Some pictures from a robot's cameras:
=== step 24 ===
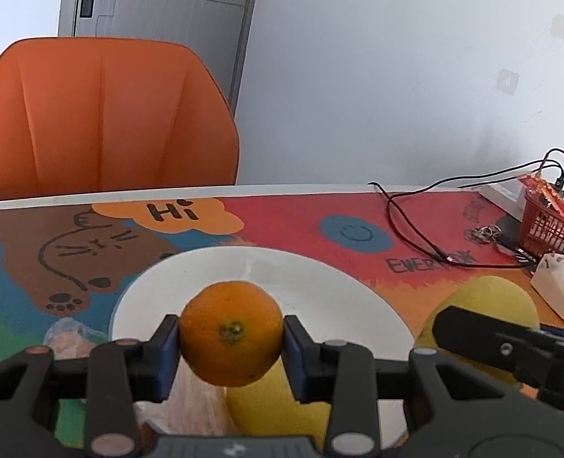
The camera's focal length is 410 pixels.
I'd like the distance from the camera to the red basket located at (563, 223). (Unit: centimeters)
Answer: about 53.7 cm
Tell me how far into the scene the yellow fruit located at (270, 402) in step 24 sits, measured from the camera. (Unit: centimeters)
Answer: about 18.2 cm
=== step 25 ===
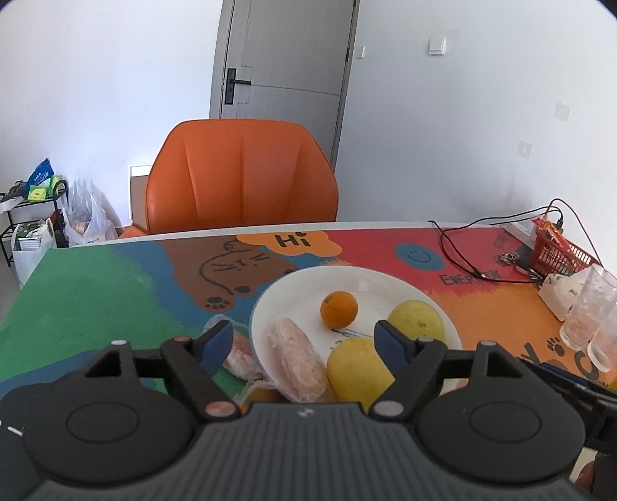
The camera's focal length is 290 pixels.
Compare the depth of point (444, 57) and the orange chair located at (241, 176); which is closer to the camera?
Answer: the orange chair located at (241, 176)
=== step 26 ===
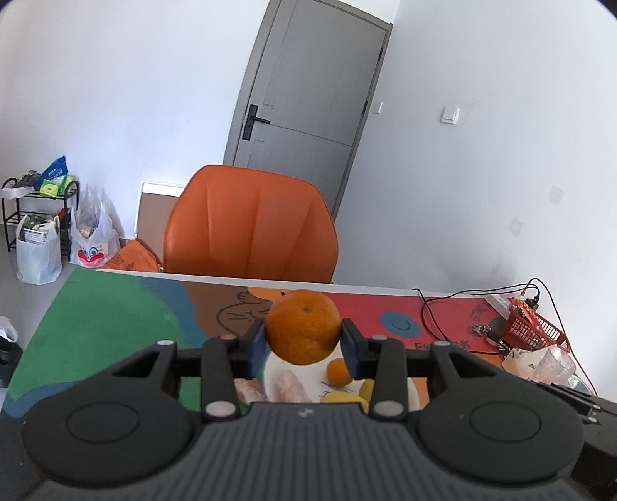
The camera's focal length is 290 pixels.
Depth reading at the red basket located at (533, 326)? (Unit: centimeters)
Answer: about 52.8 cm
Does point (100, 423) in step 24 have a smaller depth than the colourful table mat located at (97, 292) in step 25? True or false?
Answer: true
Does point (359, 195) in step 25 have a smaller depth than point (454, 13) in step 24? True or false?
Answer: false
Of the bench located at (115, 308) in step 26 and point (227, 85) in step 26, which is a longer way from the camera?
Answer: point (227, 85) in step 26
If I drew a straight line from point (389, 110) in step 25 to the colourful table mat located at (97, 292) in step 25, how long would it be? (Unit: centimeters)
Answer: about 151.1 cm
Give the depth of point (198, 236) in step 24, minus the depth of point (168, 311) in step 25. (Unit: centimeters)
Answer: 12.6 cm
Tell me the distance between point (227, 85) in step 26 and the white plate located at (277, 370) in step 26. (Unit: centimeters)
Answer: about 173.2 cm
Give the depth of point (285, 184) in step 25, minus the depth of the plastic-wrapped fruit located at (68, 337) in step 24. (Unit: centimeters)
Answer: 50.7 cm
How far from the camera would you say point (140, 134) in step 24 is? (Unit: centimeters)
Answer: about 68.3 cm
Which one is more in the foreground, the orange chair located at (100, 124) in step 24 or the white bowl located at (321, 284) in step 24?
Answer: the white bowl
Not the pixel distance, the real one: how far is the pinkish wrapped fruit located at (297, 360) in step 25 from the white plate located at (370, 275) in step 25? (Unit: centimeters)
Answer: about 16.5 cm
